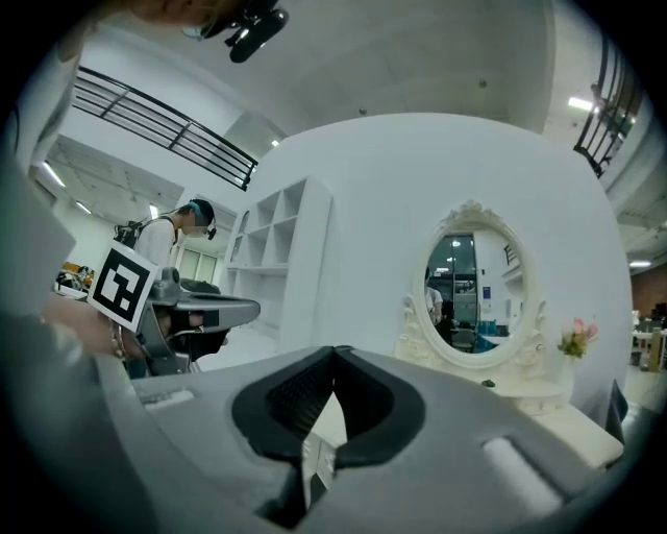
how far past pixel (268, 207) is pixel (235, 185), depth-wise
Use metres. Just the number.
1.17

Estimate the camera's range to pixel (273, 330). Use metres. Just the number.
1.11

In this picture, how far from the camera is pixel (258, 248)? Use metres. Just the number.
1.35

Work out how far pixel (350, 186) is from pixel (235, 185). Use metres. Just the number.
2.68

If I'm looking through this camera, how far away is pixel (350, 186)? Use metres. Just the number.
1.09

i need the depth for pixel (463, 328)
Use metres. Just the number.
0.54

